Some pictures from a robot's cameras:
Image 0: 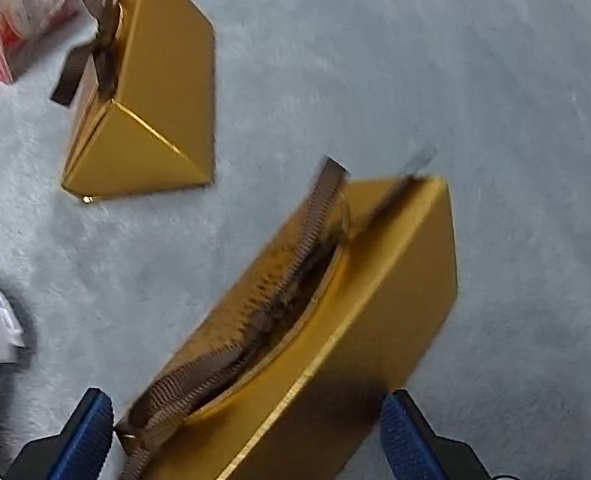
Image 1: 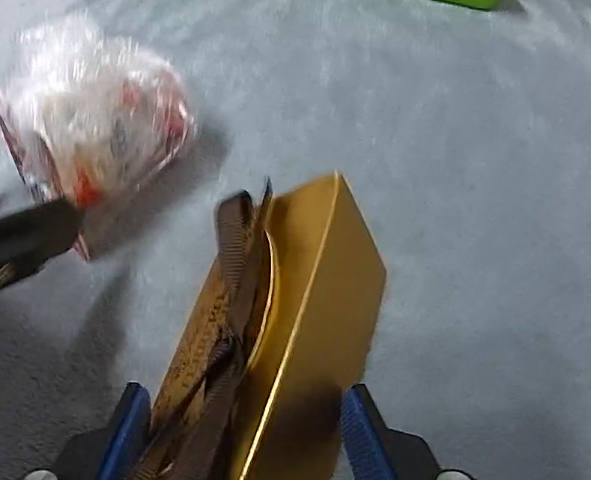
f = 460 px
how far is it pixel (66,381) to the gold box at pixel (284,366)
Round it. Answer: 9 centimetres
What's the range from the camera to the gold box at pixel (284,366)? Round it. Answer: 10 centimetres
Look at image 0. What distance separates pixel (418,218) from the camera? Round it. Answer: 10 centimetres
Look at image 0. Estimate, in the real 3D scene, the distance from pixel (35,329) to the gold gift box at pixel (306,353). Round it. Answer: 10 centimetres
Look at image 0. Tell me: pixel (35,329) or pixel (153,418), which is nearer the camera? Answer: Pixel (153,418)
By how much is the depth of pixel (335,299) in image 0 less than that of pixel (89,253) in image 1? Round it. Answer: 7 centimetres
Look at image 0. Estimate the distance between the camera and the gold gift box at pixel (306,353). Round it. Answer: 9 centimetres
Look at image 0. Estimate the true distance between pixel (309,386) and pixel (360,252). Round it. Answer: 3 centimetres
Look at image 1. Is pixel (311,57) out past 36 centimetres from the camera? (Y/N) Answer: N
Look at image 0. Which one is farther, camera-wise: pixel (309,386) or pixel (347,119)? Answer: Pixel (347,119)
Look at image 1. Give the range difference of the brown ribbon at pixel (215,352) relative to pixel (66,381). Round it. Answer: -4 centimetres
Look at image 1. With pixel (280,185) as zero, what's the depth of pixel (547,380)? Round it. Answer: -5 centimetres
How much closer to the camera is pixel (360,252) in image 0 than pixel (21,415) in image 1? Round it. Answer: 3 centimetres
